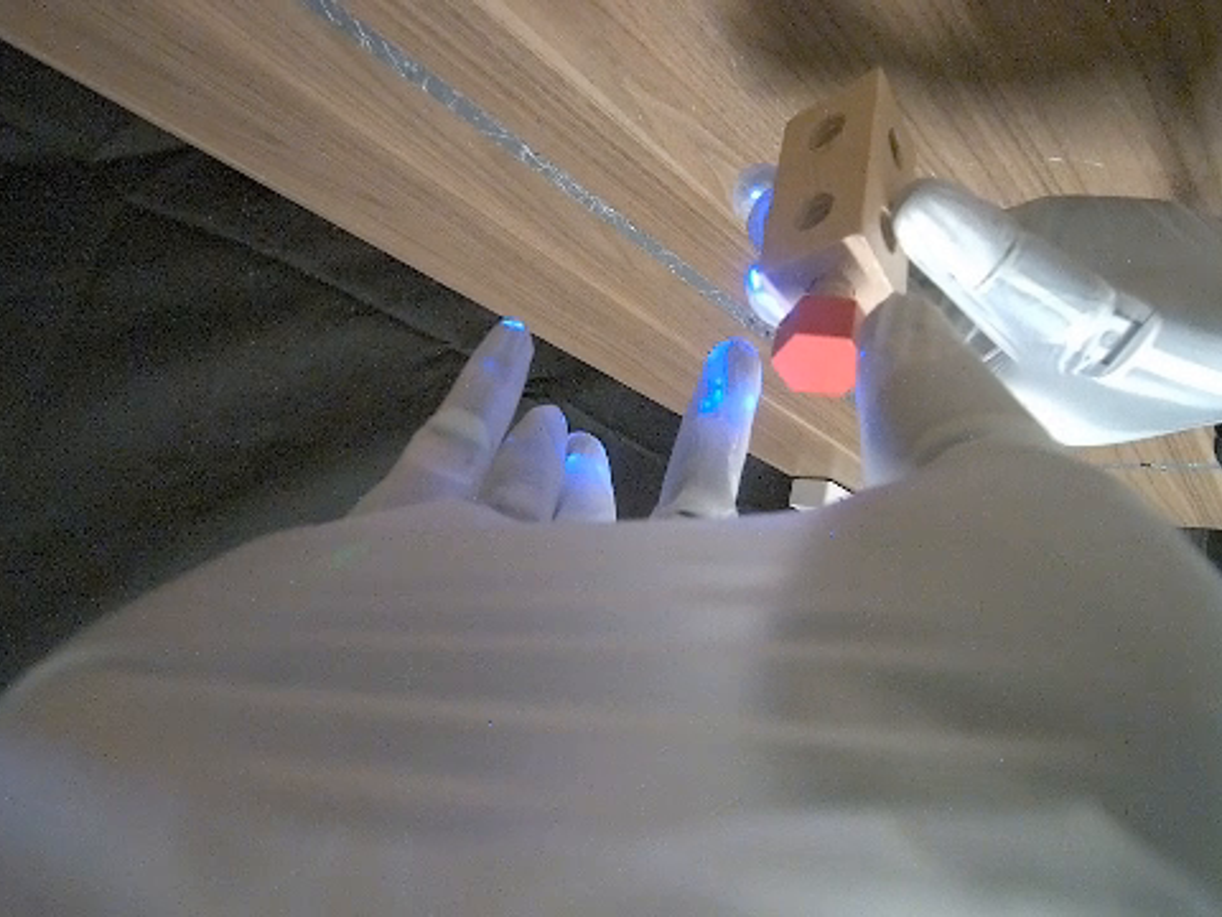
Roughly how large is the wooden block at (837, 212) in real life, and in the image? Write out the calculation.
Physical size ≈ 5.6 cm
Edge pixels: (833, 292), (844, 91)
Size in the image = √((844 − 833)² + (292 − 91)²) = 201 px
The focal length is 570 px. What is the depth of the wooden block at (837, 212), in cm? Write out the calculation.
Distance from the camera = focal length × physical size ÷ size in the image = 570 × 5.6 ÷ 201 = 15.9 cm
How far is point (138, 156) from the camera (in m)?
0.457
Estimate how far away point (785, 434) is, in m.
0.770
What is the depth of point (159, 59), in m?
0.368
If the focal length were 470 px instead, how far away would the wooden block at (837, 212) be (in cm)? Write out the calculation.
Distance from the camera = focal length × physical size ÷ size in the image = 470 × 5.6 ÷ 201 = 13.1 cm
